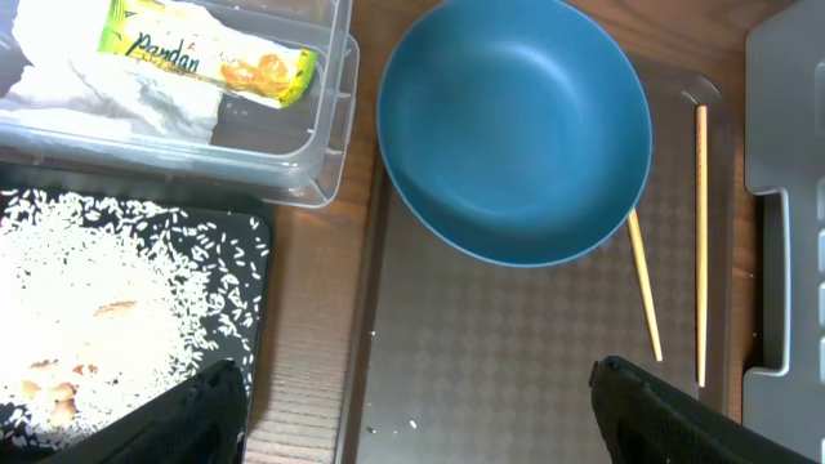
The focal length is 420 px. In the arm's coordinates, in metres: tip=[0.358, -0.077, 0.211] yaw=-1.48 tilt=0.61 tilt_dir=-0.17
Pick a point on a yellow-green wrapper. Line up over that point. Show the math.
Yellow-green wrapper: at (164, 32)
Going straight down, the gripper lands at: (361, 317)
Gap right in the picture: about -0.143 m
Gap up in the picture: about 0.194 m
Picture right, in the arm's axes = (cos(yaw), sin(yaw)) = (cos(-1.48), sin(-1.48)) = (0.091, -0.996)
Picture up, in the arm's axes = (-sin(yaw), cos(yaw)) = (0.996, 0.091)
Move = gap right * picture right + gap up * picture up = -0.143 * (0.091, -0.996) + 0.194 * (0.996, 0.091) = (0.180, 0.160) m
Goal = tip + move = (0.358, -0.077) + (0.180, 0.160) = (0.538, 0.083) m
Length of the move = sqrt(0.180^2 + 0.160^2) = 0.241 m
Lined up to begin with (within 0.02 m)? 0.241 >= 0.02, so no
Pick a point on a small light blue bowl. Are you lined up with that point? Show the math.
Small light blue bowl: at (517, 133)
Going straight down, the gripper lands at: (361, 317)
Gap right in the picture: about 0.121 m
Gap up in the picture: about 0.148 m
Picture right, in the arm's axes = (cos(yaw), sin(yaw)) = (cos(-1.48), sin(-1.48)) = (0.091, -0.996)
Picture up, in the arm's axes = (-sin(yaw), cos(yaw)) = (0.996, 0.091)
Move = gap right * picture right + gap up * picture up = 0.121 * (0.091, -0.996) + 0.148 * (0.996, 0.091) = (0.158, -0.107) m
Goal = tip + move = (0.358, -0.077) + (0.158, -0.107) = (0.516, -0.184) m
Length of the move = sqrt(0.158^2 + (-0.107)^2) = 0.191 m
Lined up (within 0.02 m)? 0.191 >= 0.02, so no
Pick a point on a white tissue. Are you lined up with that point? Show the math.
White tissue: at (87, 92)
Going straight down, the gripper lands at: (361, 317)
Gap right in the picture: about -0.184 m
Gap up in the picture: about 0.145 m
Picture right, in the arm's axes = (cos(yaw), sin(yaw)) = (cos(-1.48), sin(-1.48)) = (0.091, -0.996)
Picture up, in the arm's axes = (-sin(yaw), cos(yaw)) = (0.996, 0.091)
Move = gap right * picture right + gap up * picture up = -0.184 * (0.091, -0.996) + 0.145 * (0.996, 0.091) = (0.128, 0.196) m
Goal = tip + move = (0.358, -0.077) + (0.128, 0.196) = (0.486, 0.119) m
Length of the move = sqrt(0.128^2 + 0.196^2) = 0.234 m
Lined up (within 0.02 m)? 0.234 >= 0.02, so no
